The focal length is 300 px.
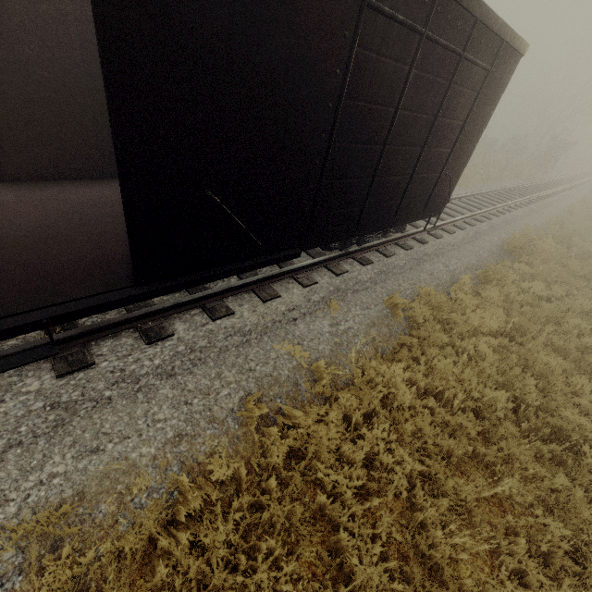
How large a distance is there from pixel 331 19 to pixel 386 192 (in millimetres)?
3091

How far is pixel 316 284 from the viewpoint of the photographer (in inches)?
250

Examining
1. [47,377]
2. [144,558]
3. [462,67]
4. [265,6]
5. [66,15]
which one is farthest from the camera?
[462,67]

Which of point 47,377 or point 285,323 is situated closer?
point 47,377

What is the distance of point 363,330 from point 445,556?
3.33 m

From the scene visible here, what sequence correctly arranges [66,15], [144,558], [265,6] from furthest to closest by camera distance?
[66,15] > [144,558] > [265,6]

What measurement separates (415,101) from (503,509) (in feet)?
20.1

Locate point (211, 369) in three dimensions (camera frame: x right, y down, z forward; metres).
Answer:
(-1.23, 1.07, 4.31)

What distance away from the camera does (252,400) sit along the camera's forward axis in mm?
4113

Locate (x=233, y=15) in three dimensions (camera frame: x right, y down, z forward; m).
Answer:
(-0.52, -2.32, 2.45)

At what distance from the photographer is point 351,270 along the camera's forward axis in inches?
280

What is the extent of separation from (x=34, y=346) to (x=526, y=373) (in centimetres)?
810

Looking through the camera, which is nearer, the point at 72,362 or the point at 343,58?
the point at 343,58

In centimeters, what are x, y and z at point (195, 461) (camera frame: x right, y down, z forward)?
(-118, 193, 347)

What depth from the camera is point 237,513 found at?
10.5ft

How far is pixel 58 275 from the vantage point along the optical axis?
10.5 ft

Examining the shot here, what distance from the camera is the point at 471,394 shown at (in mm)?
5023

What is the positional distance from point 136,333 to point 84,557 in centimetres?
251

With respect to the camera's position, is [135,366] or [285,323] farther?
[285,323]

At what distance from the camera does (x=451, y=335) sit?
6.68 m

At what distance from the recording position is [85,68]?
4445 millimetres

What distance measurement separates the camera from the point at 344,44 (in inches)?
130
